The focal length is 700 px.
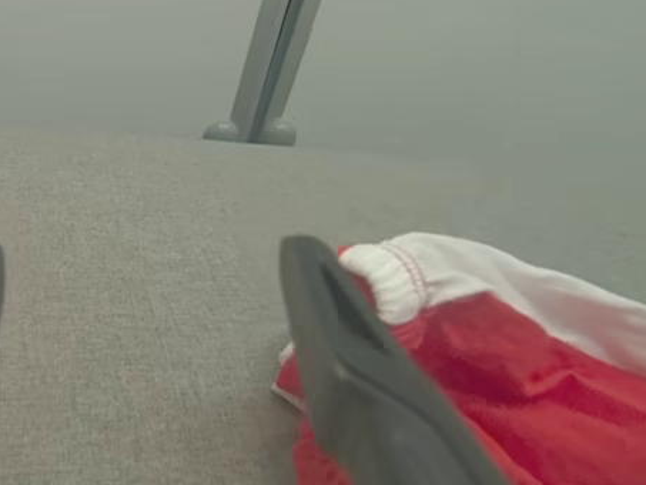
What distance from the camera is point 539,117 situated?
3.027 ft

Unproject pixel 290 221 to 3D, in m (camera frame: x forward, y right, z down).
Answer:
(0.371, -0.018, -0.011)

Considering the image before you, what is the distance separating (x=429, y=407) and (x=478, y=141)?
0.863 meters

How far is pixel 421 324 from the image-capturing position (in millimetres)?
198

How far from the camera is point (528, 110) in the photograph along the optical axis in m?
0.910

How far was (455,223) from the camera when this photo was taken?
432mm

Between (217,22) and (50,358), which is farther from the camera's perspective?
(217,22)

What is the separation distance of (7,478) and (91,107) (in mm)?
537

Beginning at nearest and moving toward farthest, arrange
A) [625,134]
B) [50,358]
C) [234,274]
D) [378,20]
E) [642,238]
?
[50,358]
[234,274]
[642,238]
[378,20]
[625,134]

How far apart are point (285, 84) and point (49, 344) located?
1.832 ft

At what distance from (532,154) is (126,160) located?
68.4cm

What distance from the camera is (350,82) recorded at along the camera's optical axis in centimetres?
79.1

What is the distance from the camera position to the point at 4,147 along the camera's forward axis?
13.92 inches

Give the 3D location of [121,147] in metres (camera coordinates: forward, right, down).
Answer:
(0.395, -0.117, -0.056)

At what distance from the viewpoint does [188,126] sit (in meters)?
0.728

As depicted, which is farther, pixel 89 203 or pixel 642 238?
pixel 642 238

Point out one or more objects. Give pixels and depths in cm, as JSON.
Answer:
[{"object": "garment", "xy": [611, 464], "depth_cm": 20.1}]

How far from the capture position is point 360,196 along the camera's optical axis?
16.69 inches
